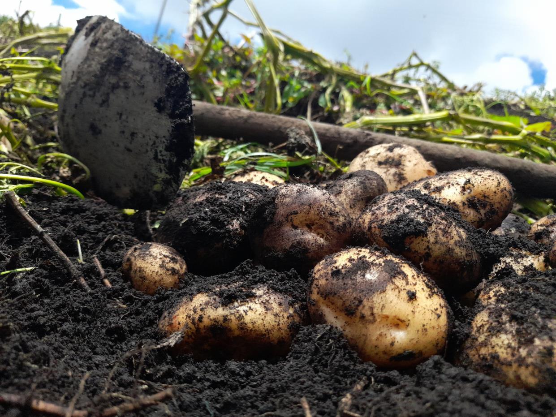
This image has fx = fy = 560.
[INFO] lens-to-metal hoe blade at pixel (125, 114) distance (m): 0.467
[INFO] lens-to-small stick at pixel (45, 238) distance (m): 0.371
[INFO] lens-to-small potato at pixel (234, 324) distance (m): 0.322
[INFO] lens-to-point at (452, 159) distance (m): 0.566
[INFO] lens-to-point at (114, 76) distance (m): 0.465
[INFO] lens-to-point at (526, 206) distance (m): 0.552
